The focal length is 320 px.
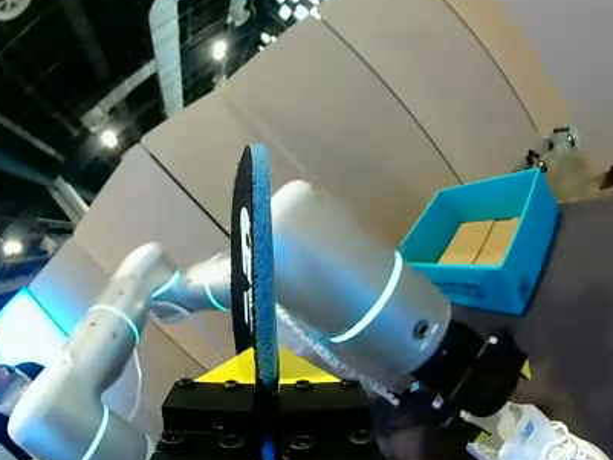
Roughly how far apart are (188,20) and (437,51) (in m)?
5.097

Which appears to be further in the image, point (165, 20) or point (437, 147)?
point (165, 20)

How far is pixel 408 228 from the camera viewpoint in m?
2.140

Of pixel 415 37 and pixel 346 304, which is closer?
pixel 346 304

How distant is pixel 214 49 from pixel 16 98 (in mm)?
3942

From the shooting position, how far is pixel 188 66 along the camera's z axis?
5.641 metres

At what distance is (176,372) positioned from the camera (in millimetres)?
1847

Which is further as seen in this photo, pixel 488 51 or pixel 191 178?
pixel 488 51

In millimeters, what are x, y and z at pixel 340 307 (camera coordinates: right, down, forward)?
(26, 58, 234)

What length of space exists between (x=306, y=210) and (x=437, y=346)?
0.529 feet

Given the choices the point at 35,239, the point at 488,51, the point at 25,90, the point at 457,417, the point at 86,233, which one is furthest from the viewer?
the point at 35,239

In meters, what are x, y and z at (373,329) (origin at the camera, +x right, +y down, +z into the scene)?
(0.053, 0.076, 0.238)

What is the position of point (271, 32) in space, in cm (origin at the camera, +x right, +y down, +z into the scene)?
(-58.7, -385.1, 542.5)

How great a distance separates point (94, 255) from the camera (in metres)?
1.672

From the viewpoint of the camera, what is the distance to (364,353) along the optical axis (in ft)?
0.824

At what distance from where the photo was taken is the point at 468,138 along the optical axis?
2011 millimetres

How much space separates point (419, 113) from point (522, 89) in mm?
892

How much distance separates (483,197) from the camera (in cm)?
79.2

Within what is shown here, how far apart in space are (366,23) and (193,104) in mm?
1244

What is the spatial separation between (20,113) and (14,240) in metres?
2.693

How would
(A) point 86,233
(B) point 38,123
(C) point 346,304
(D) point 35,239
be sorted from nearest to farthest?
(C) point 346,304
(A) point 86,233
(B) point 38,123
(D) point 35,239

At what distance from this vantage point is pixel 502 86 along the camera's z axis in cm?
185.3

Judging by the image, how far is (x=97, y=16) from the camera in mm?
3269
